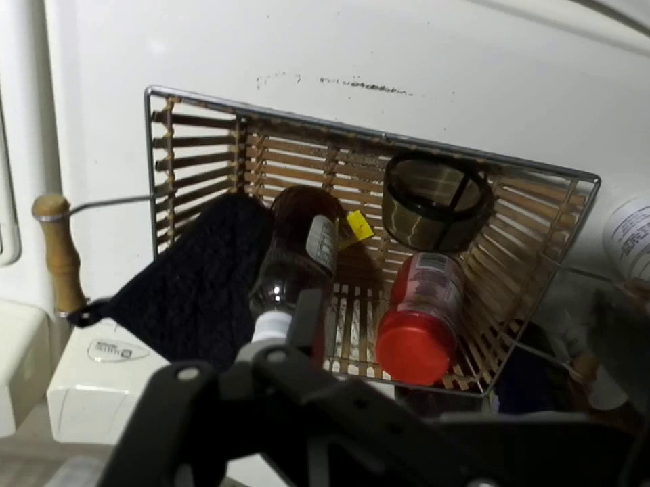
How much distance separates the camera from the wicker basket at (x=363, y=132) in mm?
365

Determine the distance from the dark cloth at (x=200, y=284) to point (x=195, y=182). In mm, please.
88

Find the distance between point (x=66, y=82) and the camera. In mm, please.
450

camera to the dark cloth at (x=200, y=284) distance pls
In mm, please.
436

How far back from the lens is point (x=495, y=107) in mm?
429

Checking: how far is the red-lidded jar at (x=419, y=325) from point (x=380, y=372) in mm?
102

